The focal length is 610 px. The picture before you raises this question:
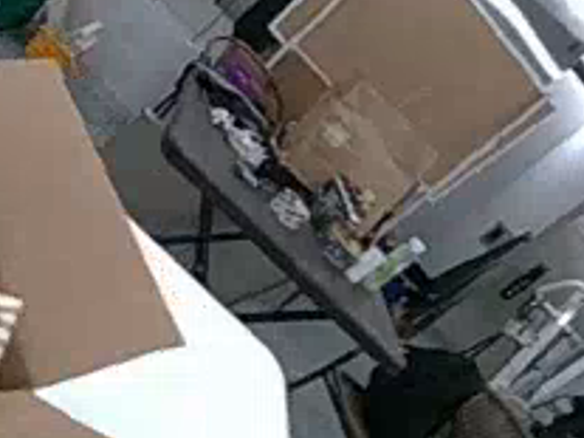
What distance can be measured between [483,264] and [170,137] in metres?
3.68

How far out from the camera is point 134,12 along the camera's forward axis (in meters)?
3.13

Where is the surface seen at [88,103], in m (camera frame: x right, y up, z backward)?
(-1.033, 0.588, -2.994)

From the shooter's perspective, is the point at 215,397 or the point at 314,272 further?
the point at 314,272

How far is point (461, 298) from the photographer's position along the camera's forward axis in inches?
179.14

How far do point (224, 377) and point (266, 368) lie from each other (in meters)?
0.10

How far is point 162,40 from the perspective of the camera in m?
3.21

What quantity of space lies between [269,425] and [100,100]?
280.1 cm

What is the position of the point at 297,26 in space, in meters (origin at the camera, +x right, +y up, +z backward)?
(0.023, 1.027, -3.246)

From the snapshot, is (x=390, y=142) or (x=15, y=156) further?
(x=390, y=142)

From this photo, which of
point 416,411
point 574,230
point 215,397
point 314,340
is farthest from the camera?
point 574,230

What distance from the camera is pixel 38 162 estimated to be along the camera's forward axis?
0.34 meters

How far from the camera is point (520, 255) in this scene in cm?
446.3

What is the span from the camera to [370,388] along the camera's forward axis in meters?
2.06

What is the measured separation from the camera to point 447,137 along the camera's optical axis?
11.867 feet

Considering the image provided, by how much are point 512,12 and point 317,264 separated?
2.99m

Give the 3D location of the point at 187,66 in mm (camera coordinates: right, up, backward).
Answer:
(-548, 795, -3121)

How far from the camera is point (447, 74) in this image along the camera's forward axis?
344.0cm

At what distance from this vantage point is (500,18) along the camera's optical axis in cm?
379.7

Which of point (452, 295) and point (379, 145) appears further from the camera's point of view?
point (452, 295)

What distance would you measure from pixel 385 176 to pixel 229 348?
125.6cm

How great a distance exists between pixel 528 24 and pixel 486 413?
105.25 inches

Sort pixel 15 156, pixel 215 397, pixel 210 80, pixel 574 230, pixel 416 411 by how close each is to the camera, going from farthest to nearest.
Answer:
1. pixel 574 230
2. pixel 416 411
3. pixel 210 80
4. pixel 215 397
5. pixel 15 156
